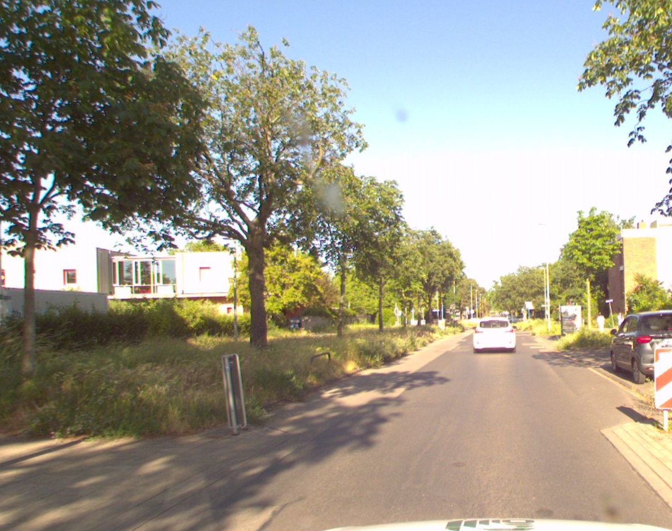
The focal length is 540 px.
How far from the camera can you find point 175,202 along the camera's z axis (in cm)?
1032

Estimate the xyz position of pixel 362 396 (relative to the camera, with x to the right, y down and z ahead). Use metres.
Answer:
(0.58, 2.63, 11.14)

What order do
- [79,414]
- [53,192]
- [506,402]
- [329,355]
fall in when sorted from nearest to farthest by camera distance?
[79,414] → [506,402] → [53,192] → [329,355]

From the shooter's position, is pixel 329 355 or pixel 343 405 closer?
pixel 343 405

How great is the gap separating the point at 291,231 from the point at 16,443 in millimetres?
14177

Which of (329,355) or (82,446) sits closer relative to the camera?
(82,446)

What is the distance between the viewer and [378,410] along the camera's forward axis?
9048mm

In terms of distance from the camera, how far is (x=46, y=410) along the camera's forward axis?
881 centimetres

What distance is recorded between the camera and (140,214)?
9.96 m

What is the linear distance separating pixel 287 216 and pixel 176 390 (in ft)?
42.9

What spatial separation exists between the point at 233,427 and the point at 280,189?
7.69 metres

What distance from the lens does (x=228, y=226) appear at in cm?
1758

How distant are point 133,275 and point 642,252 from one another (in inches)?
1936

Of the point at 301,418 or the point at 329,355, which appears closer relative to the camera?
the point at 301,418

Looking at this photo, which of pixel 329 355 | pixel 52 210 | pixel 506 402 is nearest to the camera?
pixel 506 402

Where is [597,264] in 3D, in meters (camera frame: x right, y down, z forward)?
(11.49, -0.15, 22.17)

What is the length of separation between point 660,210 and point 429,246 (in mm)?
37229

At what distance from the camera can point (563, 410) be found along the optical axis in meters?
7.94

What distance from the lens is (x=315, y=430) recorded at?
7902mm

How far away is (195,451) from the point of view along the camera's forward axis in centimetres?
705

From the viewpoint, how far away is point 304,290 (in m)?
42.3

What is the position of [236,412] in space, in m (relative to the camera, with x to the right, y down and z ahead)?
(-1.47, 2.33, 9.23)

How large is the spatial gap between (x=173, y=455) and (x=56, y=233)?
629 cm
